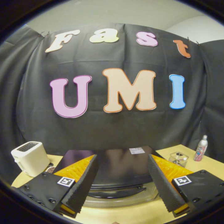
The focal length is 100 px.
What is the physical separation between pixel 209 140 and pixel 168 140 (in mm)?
491

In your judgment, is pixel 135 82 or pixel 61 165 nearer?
pixel 61 165

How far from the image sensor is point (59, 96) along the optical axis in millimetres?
603

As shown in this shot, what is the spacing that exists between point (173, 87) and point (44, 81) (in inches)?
37.19

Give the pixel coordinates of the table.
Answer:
[222,173]

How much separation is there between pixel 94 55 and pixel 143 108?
52.8 centimetres

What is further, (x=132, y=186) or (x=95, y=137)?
(x=95, y=137)

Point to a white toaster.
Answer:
(30,158)

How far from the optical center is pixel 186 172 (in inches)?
2.56

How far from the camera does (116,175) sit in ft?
0.639

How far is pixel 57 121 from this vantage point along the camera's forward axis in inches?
24.26

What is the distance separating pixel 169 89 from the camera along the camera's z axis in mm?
638

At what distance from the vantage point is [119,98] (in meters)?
0.624

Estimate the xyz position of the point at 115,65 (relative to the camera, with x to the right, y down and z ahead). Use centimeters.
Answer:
(1.2, -34.2, 60.1)

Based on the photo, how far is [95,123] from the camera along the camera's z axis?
2.064 ft

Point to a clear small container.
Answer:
(179, 158)

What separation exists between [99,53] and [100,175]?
0.741 m

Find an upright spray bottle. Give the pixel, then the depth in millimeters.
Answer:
(201, 148), 374 millimeters

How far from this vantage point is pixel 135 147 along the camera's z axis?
2.158 ft

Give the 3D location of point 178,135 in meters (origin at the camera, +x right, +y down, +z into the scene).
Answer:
(0.527, 0.214, 0.670)
